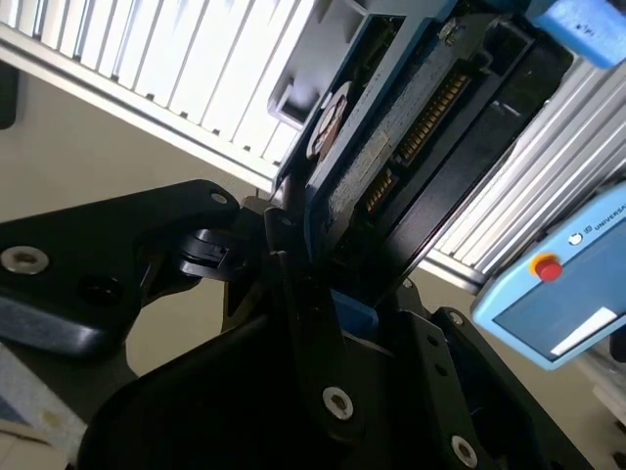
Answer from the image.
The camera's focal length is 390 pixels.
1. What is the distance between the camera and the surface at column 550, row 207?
approx. 20.2 in
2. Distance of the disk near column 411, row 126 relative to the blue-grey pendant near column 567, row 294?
approx. 22.1 in
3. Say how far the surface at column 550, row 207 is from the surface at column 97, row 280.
approx. 22.5 in
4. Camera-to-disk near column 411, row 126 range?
approx. 3.9 in
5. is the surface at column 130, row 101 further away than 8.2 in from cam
yep
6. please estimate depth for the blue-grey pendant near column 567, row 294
approx. 21.2 in
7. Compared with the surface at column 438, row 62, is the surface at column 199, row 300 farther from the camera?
yep
